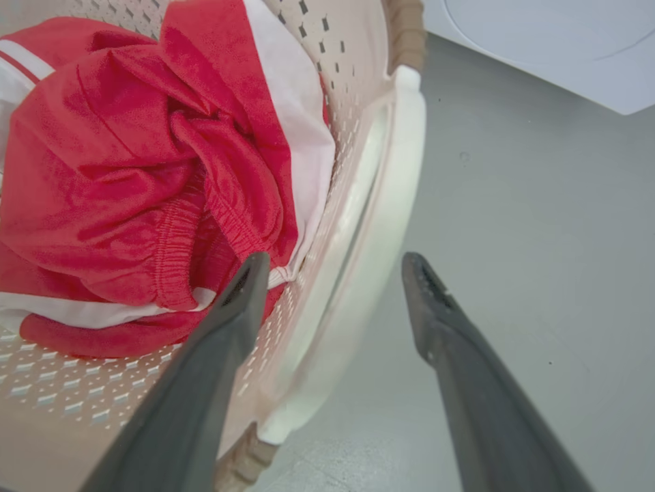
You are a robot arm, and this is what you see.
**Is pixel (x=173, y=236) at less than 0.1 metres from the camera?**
no

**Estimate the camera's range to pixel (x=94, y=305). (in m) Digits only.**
0.20

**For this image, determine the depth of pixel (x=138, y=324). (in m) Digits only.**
0.21

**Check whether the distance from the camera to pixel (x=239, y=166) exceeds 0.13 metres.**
yes

